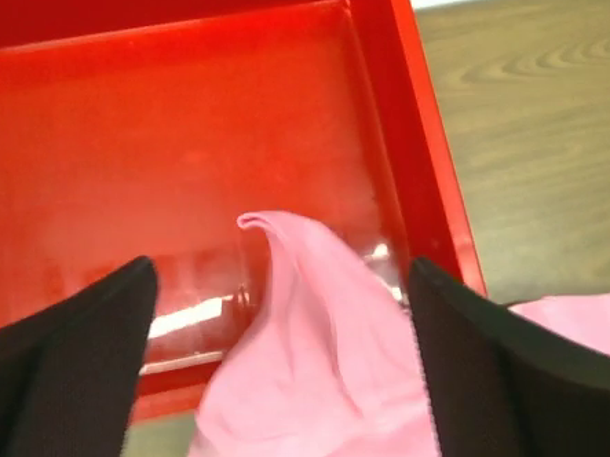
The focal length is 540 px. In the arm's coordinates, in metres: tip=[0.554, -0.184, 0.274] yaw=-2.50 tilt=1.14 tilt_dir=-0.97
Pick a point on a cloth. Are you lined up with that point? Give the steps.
Cloth: at (316, 428)
Spot straight below the gripper: (270, 309)
Gap right in the picture ~ 0.026 m
Gap up in the picture ~ -0.067 m
Picture right, in the arm's axes = (cos(yaw), sin(yaw)) = (cos(-2.50), sin(-2.50)) = (-0.801, -0.598)
Picture up, in the arm's axes = (-sin(yaw), cos(yaw)) = (0.598, -0.801)
Move = gap right * picture right + gap up * picture up = 0.026 * (-0.801, -0.598) + (-0.067) * (0.598, -0.801) = (-0.061, 0.038) m
Goal = tip + move = (0.554, -0.184) + (-0.061, 0.038) = (0.493, -0.146) m
Distance to move = sqrt((-0.061)**2 + 0.038**2) = 0.072 m
Lined up (within 0.02 m)? 0.072 >= 0.02, so no
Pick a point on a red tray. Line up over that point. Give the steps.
Red tray: at (80, 112)
Spot straight below the gripper: (270, 309)
Gap right in the picture ~ -0.140 m
Gap up in the picture ~ 0.146 m
Picture right, in the arm's axes = (cos(yaw), sin(yaw)) = (cos(-2.50), sin(-2.50)) = (-0.801, -0.598)
Picture up, in the arm's axes = (-sin(yaw), cos(yaw)) = (0.598, -0.801)
Move = gap right * picture right + gap up * picture up = -0.140 * (-0.801, -0.598) + 0.146 * (0.598, -0.801) = (0.199, -0.033) m
Goal = tip + move = (0.554, -0.184) + (0.199, -0.033) = (0.753, -0.217) m
Distance to move = sqrt(0.199**2 + (-0.033)**2) = 0.202 m
Lined up before moving (within 0.02 m)? 0.202 >= 0.02, so no
